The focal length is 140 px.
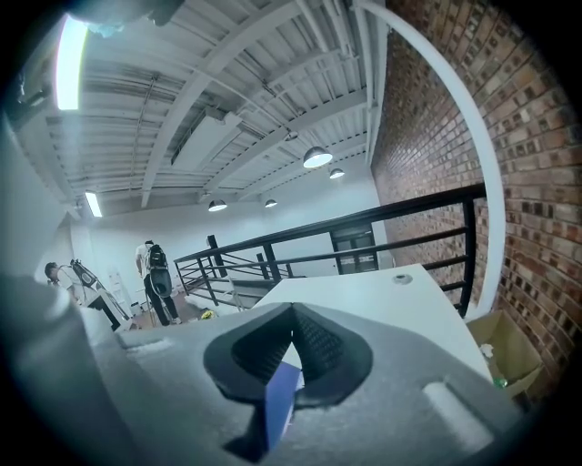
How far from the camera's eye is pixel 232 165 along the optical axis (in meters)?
3.180

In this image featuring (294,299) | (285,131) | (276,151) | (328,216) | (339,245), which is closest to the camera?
(294,299)

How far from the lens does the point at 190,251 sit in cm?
397.0

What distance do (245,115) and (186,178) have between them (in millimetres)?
2700

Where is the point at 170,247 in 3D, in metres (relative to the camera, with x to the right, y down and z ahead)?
(-3.784, 0.381, 3.466)

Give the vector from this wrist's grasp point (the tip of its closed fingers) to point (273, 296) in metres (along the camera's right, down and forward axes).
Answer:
(-0.073, 0.199, 0.431)

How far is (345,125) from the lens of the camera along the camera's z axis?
2.813 metres

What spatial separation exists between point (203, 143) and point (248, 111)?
0.901 metres

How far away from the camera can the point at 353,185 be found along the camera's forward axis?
5.180 metres

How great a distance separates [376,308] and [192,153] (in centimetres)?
296.5

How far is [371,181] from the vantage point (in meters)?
4.914

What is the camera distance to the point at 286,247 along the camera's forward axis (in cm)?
685.0

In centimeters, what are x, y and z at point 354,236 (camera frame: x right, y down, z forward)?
(294.9, 6.7, 631.5)

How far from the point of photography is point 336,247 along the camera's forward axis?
671.9 centimetres

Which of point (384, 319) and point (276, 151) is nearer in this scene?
point (384, 319)

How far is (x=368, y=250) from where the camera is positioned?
77.2 centimetres

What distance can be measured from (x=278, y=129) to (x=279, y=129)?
0.072 ft

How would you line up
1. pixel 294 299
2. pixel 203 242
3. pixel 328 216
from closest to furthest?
pixel 294 299 → pixel 203 242 → pixel 328 216

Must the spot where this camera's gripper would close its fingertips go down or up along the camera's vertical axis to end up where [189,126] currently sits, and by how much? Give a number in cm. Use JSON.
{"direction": "up", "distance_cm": 175.9}

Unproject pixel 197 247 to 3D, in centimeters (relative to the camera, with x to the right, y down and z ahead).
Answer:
(-325.1, 42.2, 420.1)

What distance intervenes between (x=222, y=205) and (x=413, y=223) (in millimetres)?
4338

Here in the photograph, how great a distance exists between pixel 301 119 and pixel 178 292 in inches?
220.72

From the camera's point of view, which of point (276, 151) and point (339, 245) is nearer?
point (276, 151)

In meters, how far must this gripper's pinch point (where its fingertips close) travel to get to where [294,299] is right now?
0.408

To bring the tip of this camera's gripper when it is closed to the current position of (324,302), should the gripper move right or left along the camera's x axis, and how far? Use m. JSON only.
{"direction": "right", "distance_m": 0.106}

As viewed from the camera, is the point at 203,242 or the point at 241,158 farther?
the point at 203,242

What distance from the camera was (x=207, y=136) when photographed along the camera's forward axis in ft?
5.387
